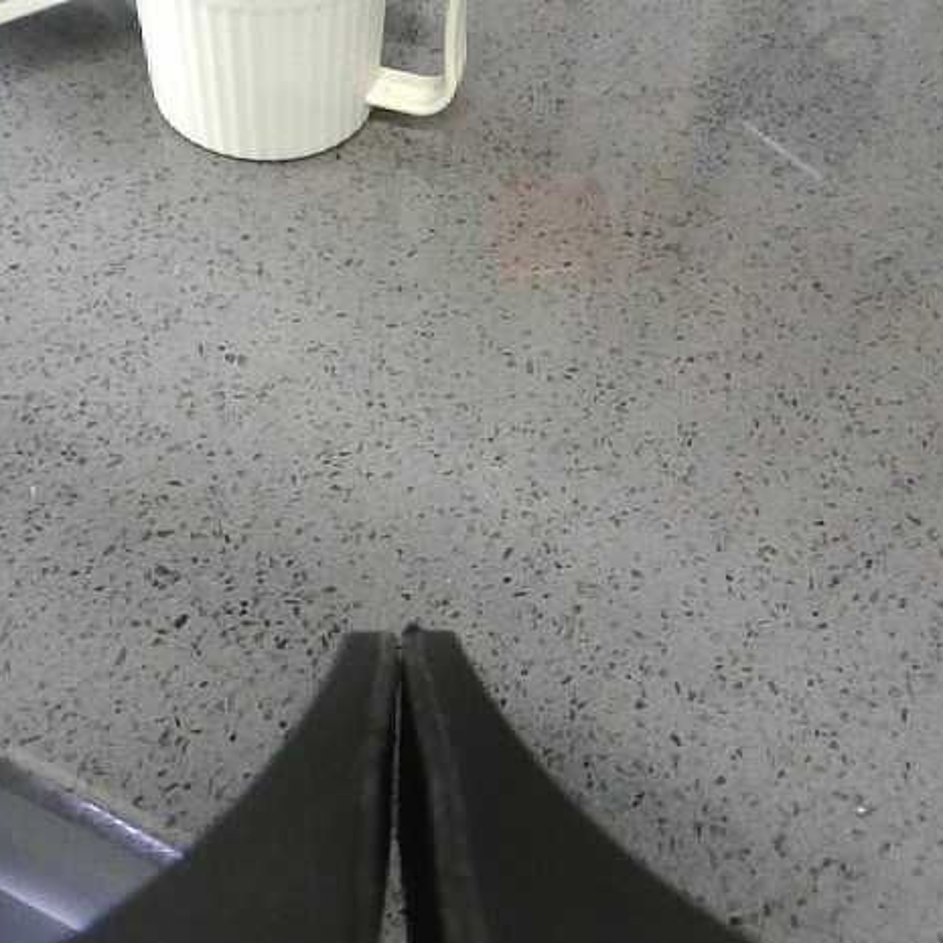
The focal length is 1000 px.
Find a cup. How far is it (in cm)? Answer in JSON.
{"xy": [260, 80], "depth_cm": 29.9}
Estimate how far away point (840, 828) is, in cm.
21.6
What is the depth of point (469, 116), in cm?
34.5
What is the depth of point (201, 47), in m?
0.292
